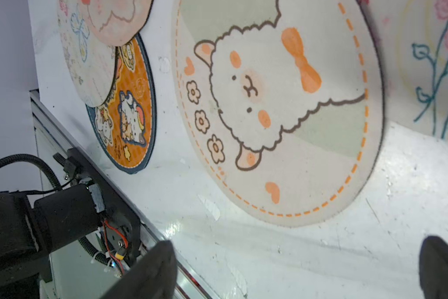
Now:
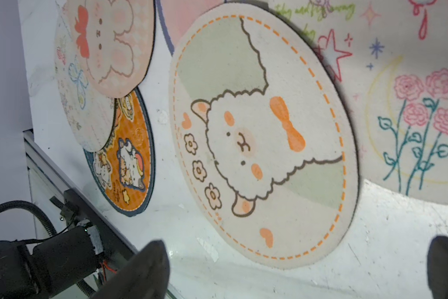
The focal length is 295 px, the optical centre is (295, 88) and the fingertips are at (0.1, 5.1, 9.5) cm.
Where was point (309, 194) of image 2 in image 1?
[323, 142]
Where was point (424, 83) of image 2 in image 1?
out of view
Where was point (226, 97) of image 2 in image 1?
[233, 35]
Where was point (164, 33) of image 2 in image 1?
out of view
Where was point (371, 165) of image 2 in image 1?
[400, 105]
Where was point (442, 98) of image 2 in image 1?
out of view
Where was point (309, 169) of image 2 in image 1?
[324, 113]
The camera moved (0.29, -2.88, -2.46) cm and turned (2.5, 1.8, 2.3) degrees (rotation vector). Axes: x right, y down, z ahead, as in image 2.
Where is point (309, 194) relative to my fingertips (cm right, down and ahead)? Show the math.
In image 1: (323, 142)
Lens distortion: small, but non-square pixels can throw off triangulation
Depth ~ 19.2 cm
Right of the camera ~ 0.9 cm
Down from the camera ~ 6.4 cm
From the fingertips = (right, down, depth) - fingertips = (0.9, 6.4, 19.2) - (0.1, 5.1, 9.5) = (0.8, 1.3, 9.7) cm
Between the fingers? no
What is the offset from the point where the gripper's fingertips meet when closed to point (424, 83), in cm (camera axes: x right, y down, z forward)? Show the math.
In image 1: out of view, so can't triangulate
Depth ~ 14.2 cm
Right of the camera = (x - centre x) * depth / focal length = (424 - 295) * 14.2 / 295 = 6.2 cm
Down from the camera = (y - centre y) * depth / focal length = (83 - 88) * 14.2 / 295 = -0.2 cm
From the fingertips = (right, down, depth) - fingertips = (6.2, -0.2, 14.2) - (0.1, 5.1, 9.5) = (6.1, -5.3, 4.7) cm
Between the fingers? no
